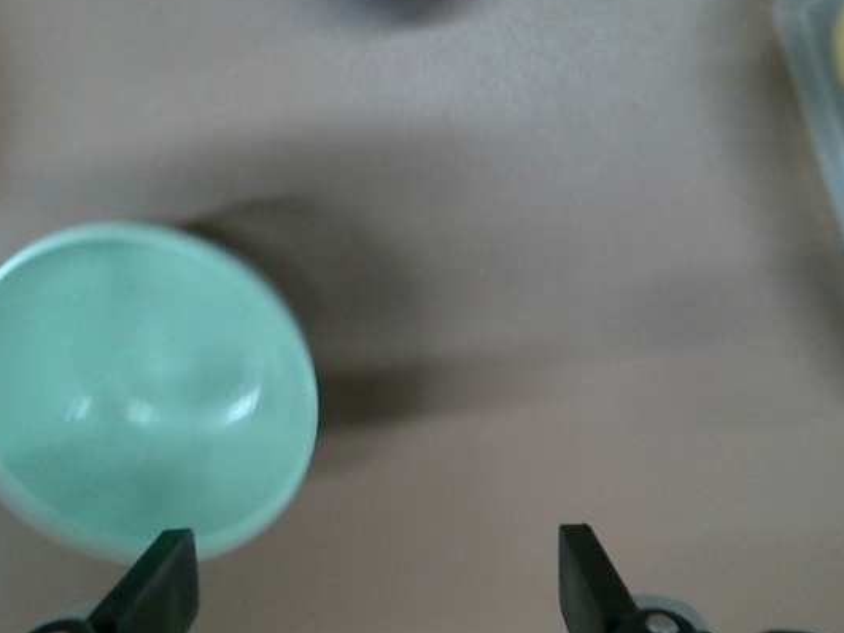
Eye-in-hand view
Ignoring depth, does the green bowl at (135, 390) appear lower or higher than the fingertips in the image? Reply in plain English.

The green bowl at (135, 390) is higher in the image.

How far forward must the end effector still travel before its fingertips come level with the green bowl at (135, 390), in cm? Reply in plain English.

It's 11.8 cm.

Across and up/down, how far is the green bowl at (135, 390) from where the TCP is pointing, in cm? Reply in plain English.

11.8 cm to the left and 0.9 cm up should do it.

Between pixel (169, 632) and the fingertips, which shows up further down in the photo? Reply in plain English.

Pixel (169, 632) is further down in the photo.

